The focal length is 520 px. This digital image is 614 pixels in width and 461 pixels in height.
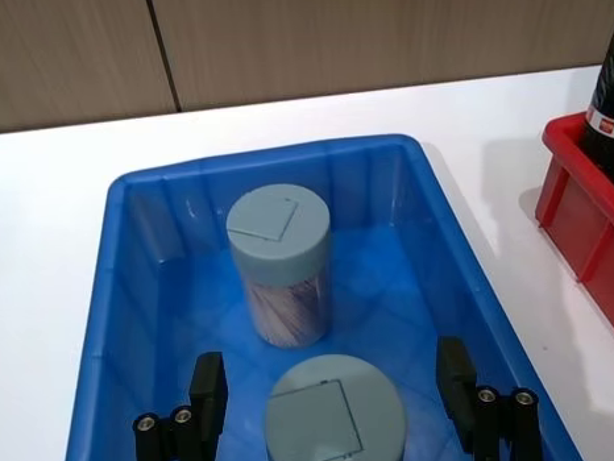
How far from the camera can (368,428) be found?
170 millimetres

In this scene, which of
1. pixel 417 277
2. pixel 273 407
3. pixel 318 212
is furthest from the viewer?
pixel 417 277

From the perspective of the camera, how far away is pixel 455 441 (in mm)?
251

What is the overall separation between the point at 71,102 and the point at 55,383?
0.251 metres

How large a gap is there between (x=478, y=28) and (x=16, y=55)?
0.382 metres

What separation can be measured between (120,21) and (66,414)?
11.12 inches

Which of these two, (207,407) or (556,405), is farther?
(556,405)

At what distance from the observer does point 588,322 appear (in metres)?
0.296

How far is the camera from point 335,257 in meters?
0.328

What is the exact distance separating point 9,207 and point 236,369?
0.228m

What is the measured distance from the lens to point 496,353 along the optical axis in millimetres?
212

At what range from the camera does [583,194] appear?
291 millimetres

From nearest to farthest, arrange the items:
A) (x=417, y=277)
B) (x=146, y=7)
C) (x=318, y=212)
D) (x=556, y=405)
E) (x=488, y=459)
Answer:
(x=488, y=459) → (x=318, y=212) → (x=556, y=405) → (x=417, y=277) → (x=146, y=7)

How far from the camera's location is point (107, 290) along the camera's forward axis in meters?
0.230

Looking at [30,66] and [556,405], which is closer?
[556,405]

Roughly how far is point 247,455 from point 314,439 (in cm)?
9.8

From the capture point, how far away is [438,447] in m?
0.250

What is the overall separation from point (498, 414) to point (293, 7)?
34.3 centimetres

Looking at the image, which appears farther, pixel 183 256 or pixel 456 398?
pixel 183 256

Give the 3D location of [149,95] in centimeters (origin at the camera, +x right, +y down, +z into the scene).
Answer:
(-13.6, -11.6, 43.9)

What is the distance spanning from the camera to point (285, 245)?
0.230 m

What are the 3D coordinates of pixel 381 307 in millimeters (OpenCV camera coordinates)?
(43, 44, 302)

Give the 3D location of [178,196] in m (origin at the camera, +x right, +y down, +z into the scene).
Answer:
(-0.074, -0.020, 0.297)
